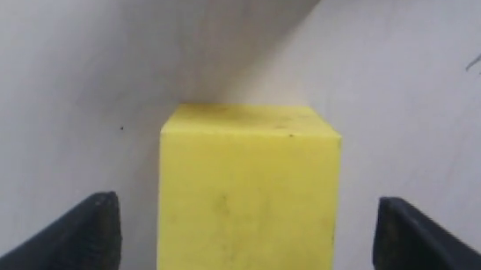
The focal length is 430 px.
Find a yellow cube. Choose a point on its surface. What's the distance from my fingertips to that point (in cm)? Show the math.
Where the fingertips would meet: pixel (254, 226), depth: about 12.0 cm
Yellow cube: pixel (248, 172), depth: about 13.7 cm
Forward = object depth - fingertip depth = 13.7 - 12.0 = 1.7 cm
Right of the fingertips: about -0.2 cm
Down from the fingertips: about -1.2 cm
Distance = sqrt(forward^2 + right^2 + down^2) = sqrt(1.7^2 + (-0.2)^2 + (-1.2)^2) = 2.1 cm
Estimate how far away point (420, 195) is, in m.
0.211
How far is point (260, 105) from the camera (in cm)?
20.0
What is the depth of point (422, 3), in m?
0.196
